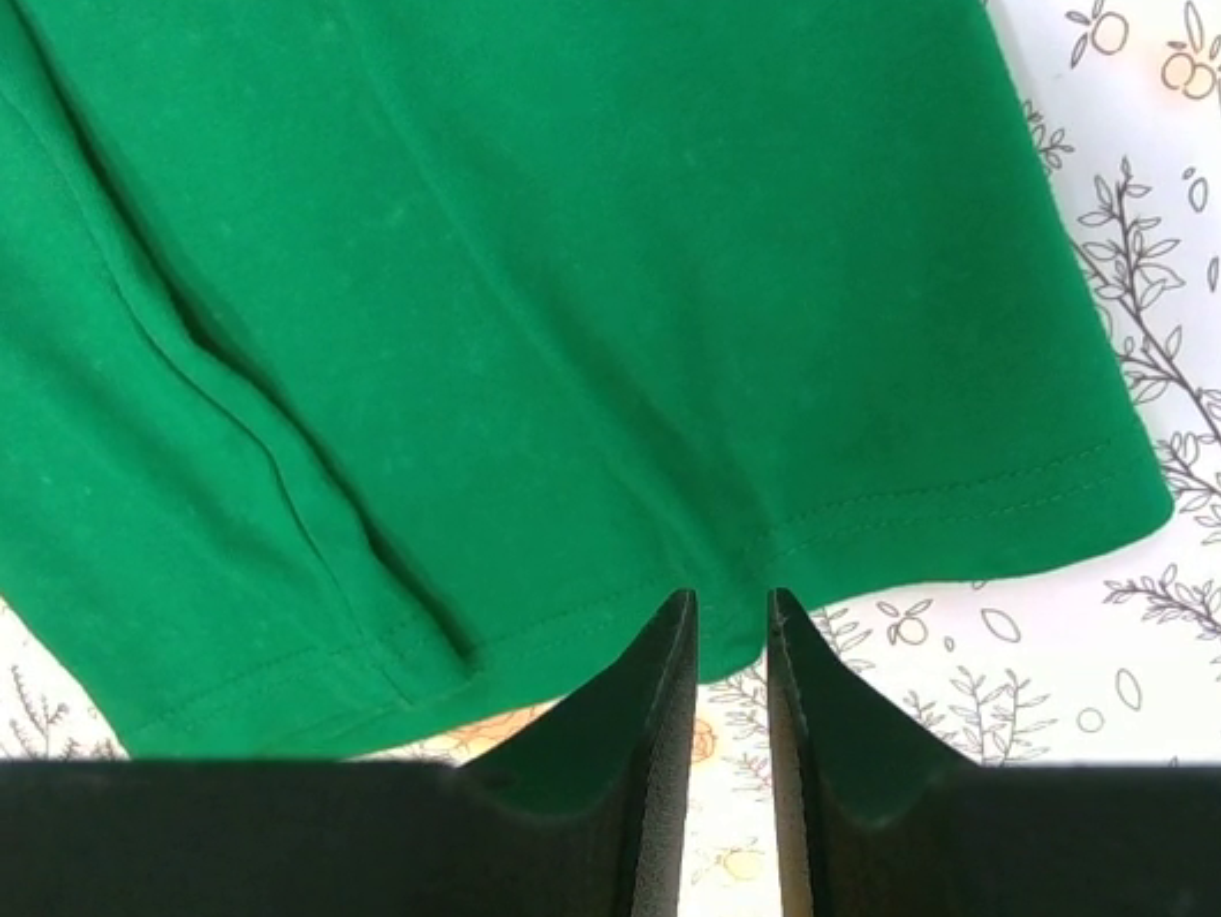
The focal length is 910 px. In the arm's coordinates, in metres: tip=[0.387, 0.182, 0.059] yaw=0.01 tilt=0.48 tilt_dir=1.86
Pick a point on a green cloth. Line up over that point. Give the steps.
Green cloth: pixel (478, 291)
Where the gripper would land: (757, 517)
Gap right in the image ≈ -0.056 m
Gap up in the image ≈ 0.043 m
Image right, in the arm's axes = (cos(yaw), sin(yaw)) = (cos(0.01), sin(0.01)) = (1.000, 0.010)
Image up, in the arm's axes = (-sin(yaw), cos(yaw)) = (-0.010, 1.000)
Move = gap right × image right + gap up × image up = -0.056 × (1.000, 0.010) + 0.043 × (-0.010, 1.000) = (-0.056, 0.042) m
Target = tip + move = (0.387, 0.182) + (-0.056, 0.042) = (0.331, 0.224) m
Length of the move = √((-0.056)² + 0.042²) = 0.070 m
Lined up before moving (within 0.02 m)? 0.070 ≥ 0.02, so no
